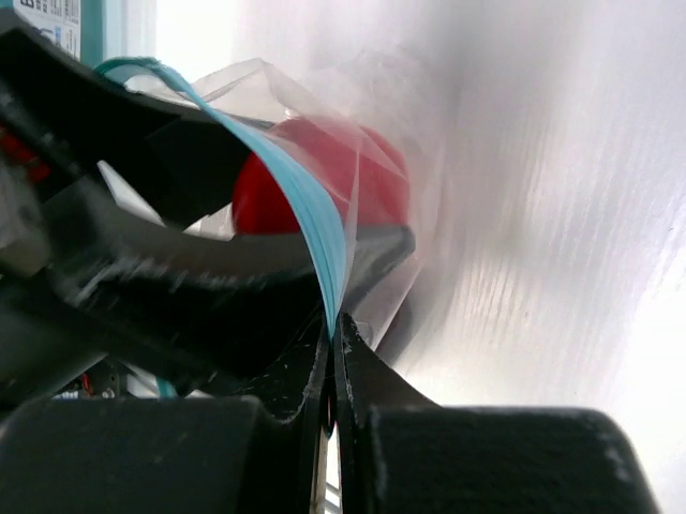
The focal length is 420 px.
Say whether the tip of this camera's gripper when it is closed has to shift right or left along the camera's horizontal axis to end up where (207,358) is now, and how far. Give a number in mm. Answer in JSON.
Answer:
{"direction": "left", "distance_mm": 37}

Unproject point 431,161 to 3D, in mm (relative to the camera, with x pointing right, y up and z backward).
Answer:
(48, 54, -226)

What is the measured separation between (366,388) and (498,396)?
0.180 meters

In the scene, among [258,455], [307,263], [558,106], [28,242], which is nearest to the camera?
[258,455]

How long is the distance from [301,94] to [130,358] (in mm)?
193

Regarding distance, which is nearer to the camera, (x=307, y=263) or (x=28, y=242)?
(x=28, y=242)

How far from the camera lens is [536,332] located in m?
0.215

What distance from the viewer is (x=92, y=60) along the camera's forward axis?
345 millimetres

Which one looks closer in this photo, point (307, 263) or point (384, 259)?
point (307, 263)

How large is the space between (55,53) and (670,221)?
23.9cm

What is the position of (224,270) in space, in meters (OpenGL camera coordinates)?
(-0.032, -0.003, -0.113)

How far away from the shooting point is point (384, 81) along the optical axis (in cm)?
23.2

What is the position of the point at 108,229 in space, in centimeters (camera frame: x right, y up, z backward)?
(-5.8, 0.8, -10.3)

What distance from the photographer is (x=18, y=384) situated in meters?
0.114

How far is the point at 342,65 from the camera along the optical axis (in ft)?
0.797

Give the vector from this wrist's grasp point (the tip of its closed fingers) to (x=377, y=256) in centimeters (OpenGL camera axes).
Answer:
(1.7, 2.2, -0.7)

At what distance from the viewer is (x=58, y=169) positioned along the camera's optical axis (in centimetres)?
11.8

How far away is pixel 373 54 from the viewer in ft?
0.760

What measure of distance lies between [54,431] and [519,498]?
35mm

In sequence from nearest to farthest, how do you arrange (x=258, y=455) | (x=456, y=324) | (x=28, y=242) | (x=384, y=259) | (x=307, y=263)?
(x=258, y=455) < (x=28, y=242) < (x=307, y=263) < (x=384, y=259) < (x=456, y=324)

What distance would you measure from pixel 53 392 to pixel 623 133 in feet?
0.769

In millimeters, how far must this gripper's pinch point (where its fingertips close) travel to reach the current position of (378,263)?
27

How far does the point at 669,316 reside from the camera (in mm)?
183

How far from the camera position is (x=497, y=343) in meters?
0.227

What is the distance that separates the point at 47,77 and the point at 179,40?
0.690 ft

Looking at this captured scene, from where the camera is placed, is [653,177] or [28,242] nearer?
[28,242]

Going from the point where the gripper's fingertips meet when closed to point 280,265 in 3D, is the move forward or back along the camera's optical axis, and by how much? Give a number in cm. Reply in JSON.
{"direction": "back", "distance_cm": 2.8}
